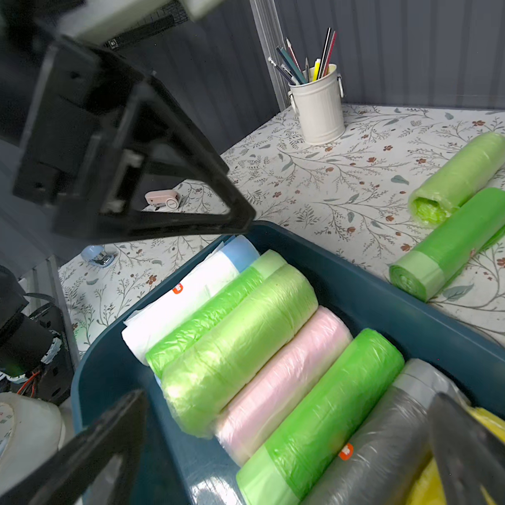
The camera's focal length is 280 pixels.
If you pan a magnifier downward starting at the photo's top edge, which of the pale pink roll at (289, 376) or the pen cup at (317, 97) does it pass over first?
The pen cup.
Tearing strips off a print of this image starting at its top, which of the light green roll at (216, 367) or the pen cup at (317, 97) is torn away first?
The pen cup.
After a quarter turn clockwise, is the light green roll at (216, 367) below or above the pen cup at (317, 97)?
Above.
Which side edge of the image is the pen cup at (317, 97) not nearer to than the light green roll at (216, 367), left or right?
Left.
